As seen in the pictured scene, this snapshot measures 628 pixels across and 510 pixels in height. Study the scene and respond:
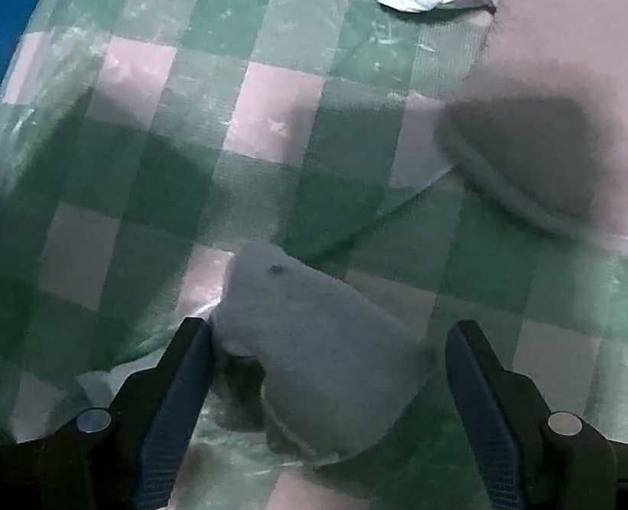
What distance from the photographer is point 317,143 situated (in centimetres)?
15.8

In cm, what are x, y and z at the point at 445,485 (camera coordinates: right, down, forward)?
(4.0, 7.3, 13.2)

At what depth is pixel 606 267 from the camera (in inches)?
5.42

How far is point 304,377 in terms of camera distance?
0.350ft

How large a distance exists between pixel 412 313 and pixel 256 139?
0.260ft

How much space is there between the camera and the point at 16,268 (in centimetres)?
16.5

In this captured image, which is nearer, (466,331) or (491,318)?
(466,331)

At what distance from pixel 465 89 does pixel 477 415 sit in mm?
100

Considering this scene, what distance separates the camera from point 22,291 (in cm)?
16.4

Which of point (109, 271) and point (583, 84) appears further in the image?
point (109, 271)

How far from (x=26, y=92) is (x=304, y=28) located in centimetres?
12.3

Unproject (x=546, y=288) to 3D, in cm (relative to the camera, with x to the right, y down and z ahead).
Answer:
(7.5, 1.2, 14.1)

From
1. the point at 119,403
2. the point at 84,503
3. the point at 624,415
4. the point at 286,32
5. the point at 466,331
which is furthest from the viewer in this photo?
the point at 286,32

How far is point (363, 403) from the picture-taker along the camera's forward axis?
0.351 ft

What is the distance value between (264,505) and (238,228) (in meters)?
0.092

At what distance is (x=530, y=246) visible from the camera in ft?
0.472

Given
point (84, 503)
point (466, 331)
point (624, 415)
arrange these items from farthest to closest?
point (624, 415)
point (466, 331)
point (84, 503)

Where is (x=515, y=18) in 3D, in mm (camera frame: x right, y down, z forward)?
(63, -73, 124)

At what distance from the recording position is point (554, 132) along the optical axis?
0.127 m

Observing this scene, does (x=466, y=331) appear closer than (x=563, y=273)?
Yes

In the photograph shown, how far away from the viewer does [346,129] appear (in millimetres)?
158

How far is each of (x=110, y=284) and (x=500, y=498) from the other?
0.467ft

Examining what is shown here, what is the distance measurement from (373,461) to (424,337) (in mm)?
43
